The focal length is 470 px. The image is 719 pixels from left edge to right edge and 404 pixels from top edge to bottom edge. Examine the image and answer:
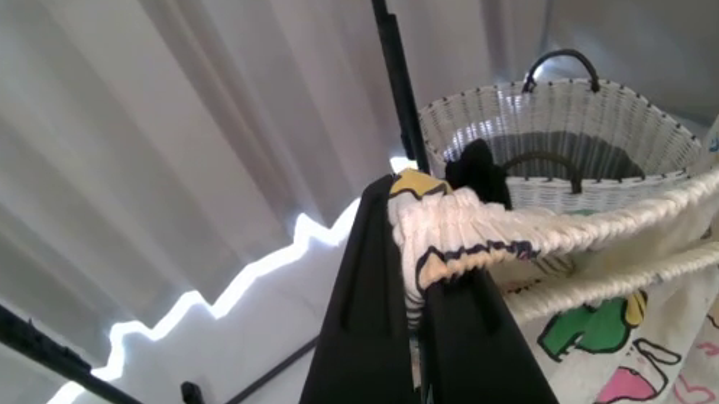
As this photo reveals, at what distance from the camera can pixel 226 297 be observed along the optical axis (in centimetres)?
135.6

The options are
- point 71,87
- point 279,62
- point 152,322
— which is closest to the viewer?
point 71,87

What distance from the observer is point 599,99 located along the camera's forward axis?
3.180ft

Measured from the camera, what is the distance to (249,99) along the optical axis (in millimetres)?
1100

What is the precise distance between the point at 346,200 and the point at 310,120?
0.999ft

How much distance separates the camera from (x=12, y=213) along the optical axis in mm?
978

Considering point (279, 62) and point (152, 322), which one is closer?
point (279, 62)

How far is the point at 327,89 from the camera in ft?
3.84

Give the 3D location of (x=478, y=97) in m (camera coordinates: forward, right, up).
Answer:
(1.048, 0.264, 0.230)

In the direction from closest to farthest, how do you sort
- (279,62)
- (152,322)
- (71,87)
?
(71,87) → (279,62) → (152,322)

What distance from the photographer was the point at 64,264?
1.09 meters

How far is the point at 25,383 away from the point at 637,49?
196.5 cm

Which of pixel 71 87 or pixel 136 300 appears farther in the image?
pixel 136 300

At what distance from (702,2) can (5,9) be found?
1.61 m

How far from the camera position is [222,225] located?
4.069 ft

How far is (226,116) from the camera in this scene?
1096 millimetres

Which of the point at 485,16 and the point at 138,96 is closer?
the point at 138,96

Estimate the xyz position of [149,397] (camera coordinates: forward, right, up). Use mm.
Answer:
(1239, -554, -518)

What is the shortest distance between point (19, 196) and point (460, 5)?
113.3 cm

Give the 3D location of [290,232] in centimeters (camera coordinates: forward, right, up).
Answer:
(137.3, -20.0, -9.0)

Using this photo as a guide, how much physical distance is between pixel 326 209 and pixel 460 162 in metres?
0.64

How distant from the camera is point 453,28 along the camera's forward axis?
1274mm

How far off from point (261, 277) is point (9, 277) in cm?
60.7
